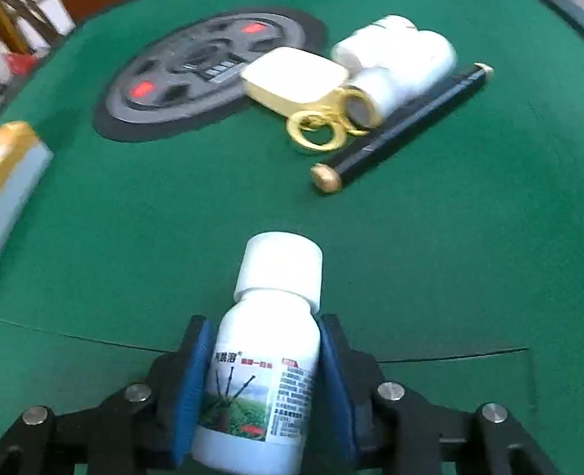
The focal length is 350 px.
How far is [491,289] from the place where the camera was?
0.413 ft

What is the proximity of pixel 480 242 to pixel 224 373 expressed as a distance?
0.380ft

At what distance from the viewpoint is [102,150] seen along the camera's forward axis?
0.237 meters

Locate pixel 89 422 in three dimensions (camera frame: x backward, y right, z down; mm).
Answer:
(-66, -47, 45)

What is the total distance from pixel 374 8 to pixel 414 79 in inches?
6.94

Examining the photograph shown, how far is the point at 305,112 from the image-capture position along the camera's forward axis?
0.189 metres

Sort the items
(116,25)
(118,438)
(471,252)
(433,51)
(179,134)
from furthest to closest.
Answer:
(116,25) > (179,134) > (433,51) > (471,252) > (118,438)

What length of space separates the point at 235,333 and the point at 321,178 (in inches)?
3.46

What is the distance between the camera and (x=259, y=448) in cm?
8.3

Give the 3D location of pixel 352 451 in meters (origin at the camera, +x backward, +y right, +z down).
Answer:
(-0.066, 0.014, 0.046)

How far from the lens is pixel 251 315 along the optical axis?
0.336 ft

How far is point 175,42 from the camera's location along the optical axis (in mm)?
324

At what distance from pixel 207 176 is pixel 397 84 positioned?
0.379ft

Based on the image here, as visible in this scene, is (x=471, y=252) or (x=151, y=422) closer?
(x=151, y=422)

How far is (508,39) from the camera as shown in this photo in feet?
0.734

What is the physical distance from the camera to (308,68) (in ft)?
0.655

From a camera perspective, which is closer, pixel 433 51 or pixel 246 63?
pixel 433 51

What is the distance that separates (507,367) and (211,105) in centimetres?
23.2

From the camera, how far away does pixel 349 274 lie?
0.143m

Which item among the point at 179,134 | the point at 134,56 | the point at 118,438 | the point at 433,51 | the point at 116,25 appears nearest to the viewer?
the point at 118,438

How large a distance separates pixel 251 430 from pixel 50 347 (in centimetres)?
13.3

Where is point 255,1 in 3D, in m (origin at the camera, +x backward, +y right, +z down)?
(-0.352, -0.038, -0.281)
